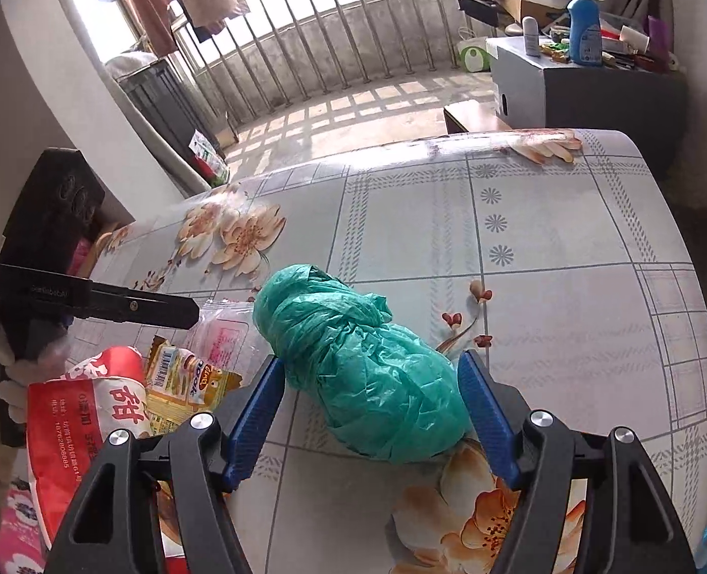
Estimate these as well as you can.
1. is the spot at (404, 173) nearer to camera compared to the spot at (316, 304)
nope
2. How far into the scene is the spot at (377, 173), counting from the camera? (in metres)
Around 0.24 m.
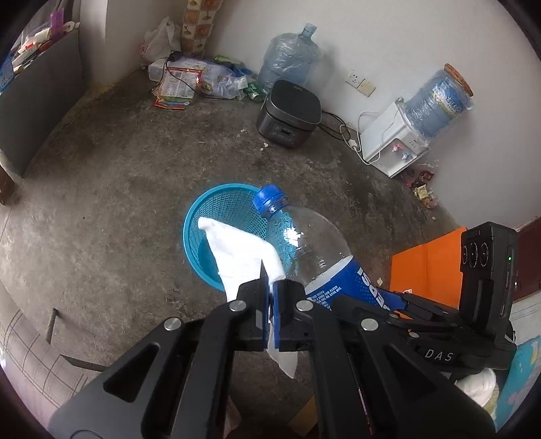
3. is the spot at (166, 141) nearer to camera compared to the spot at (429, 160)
yep
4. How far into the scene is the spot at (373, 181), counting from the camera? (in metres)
Around 1.09 m.
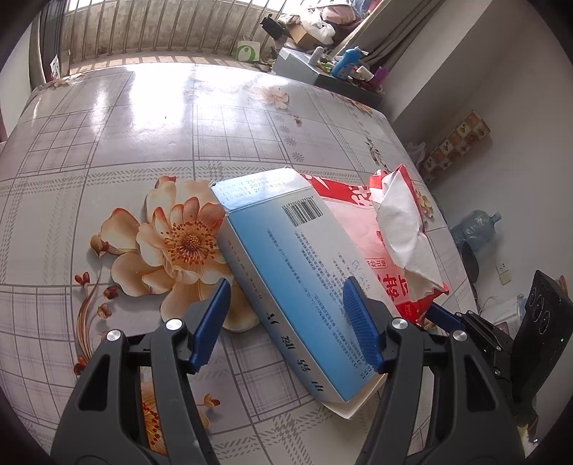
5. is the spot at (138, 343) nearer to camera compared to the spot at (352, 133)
yep
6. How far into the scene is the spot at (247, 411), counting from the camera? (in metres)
Around 0.09 m.
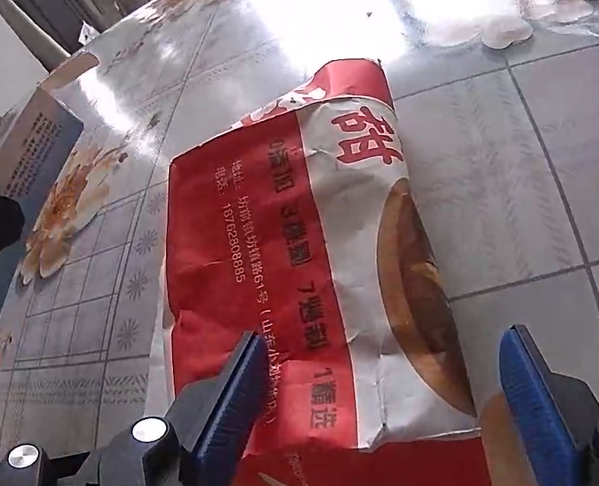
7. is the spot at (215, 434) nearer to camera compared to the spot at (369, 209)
yep
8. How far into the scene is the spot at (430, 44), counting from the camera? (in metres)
Around 0.22 m.
